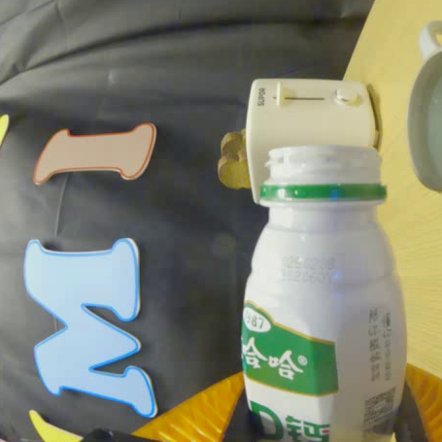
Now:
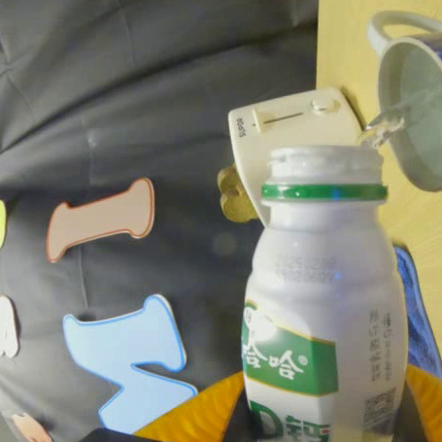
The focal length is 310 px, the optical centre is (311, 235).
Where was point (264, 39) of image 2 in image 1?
[308, 22]
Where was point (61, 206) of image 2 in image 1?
[62, 132]
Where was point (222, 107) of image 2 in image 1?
[248, 75]
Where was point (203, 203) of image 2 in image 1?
[200, 160]
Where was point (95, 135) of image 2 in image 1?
[117, 74]
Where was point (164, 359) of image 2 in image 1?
[116, 306]
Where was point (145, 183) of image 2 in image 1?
[149, 128]
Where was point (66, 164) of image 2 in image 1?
[80, 94]
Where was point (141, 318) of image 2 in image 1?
[106, 258]
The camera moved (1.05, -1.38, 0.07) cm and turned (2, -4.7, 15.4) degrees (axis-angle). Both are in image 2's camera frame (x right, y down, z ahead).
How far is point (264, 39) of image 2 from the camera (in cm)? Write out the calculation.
In image 1: (308, 22)
Lens distortion: too large to triangulate
Estimated depth: about 58.8 cm
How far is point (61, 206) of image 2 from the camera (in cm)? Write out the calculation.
In image 1: (62, 132)
Lens distortion: too large to triangulate
Estimated depth: about 56.7 cm
